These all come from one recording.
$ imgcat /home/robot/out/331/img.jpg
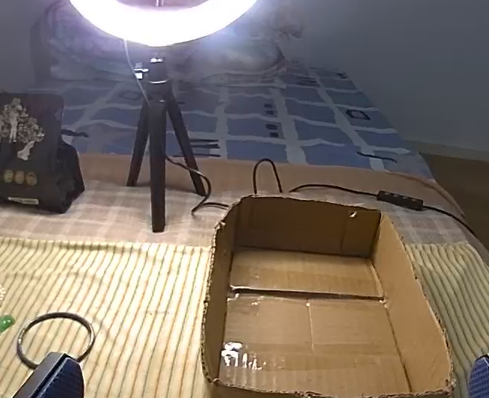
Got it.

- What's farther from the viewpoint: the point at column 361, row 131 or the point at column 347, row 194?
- The point at column 361, row 131
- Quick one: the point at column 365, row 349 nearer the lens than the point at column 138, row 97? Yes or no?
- Yes
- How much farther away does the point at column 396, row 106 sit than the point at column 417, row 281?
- 57.8 in
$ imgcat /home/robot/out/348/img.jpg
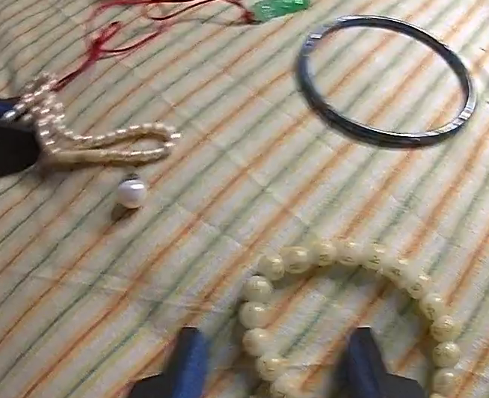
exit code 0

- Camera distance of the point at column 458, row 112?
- 6.3 in
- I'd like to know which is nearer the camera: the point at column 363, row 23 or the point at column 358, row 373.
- The point at column 358, row 373
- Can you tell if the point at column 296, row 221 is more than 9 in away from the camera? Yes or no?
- No
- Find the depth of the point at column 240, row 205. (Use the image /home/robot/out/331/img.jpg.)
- 19.4 in
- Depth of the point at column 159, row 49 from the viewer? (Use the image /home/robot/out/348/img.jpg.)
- 7.1 in
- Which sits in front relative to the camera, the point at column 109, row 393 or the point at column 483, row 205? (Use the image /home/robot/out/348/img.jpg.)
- The point at column 109, row 393
